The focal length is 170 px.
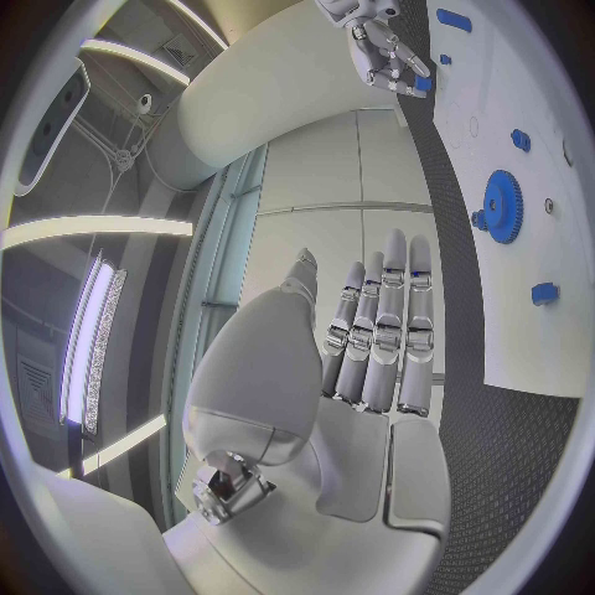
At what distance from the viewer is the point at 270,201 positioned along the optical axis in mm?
1215

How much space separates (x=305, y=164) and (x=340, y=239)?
60.1 centimetres

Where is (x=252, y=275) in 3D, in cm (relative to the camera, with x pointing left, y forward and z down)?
(34.1, 116.7, -12.8)

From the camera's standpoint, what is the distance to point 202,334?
1.62 meters

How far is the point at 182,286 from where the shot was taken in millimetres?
1480

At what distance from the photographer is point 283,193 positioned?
3.851 ft

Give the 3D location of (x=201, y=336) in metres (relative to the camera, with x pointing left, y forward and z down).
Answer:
(1.057, 1.620, 0.323)

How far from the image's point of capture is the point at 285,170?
47.41 inches

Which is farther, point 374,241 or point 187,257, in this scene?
point 187,257

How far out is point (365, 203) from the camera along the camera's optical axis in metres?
0.90

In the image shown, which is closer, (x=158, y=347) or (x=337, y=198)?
(x=337, y=198)

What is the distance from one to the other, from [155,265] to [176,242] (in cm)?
45.1

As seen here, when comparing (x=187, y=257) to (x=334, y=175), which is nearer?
(x=334, y=175)

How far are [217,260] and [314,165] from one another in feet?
4.25

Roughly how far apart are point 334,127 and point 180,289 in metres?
1.81

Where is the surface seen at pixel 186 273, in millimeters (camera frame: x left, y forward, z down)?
(1160, 1499, -206)

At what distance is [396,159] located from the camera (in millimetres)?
846

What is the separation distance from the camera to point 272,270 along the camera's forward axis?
1100 mm

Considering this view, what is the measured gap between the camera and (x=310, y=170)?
109.9cm

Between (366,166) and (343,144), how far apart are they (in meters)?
0.25

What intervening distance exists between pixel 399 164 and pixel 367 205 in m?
0.34
